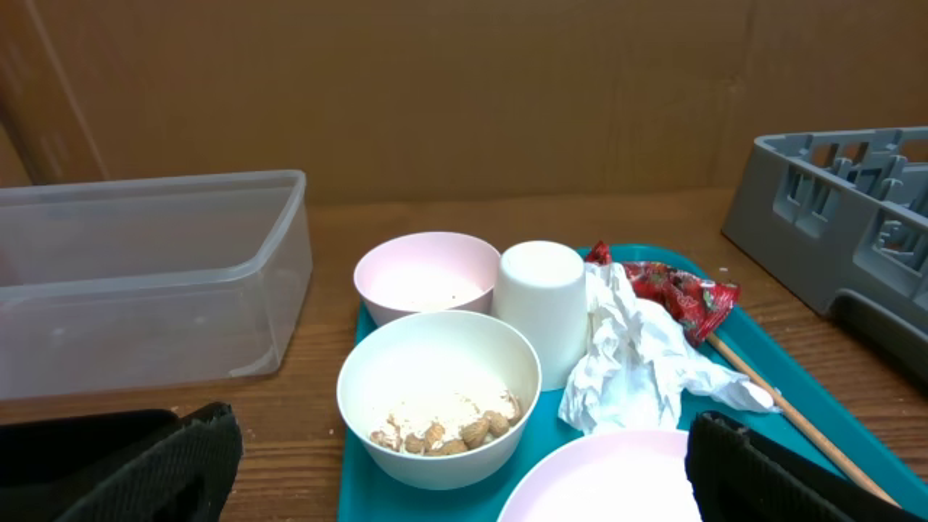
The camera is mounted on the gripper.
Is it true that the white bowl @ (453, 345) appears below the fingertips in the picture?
No.
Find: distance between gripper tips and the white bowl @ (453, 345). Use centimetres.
23.1 centimetres.
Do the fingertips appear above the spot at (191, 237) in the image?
No.
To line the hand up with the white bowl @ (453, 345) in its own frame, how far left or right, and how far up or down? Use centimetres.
Left: 0.8 centimetres, down: 12.2 centimetres.
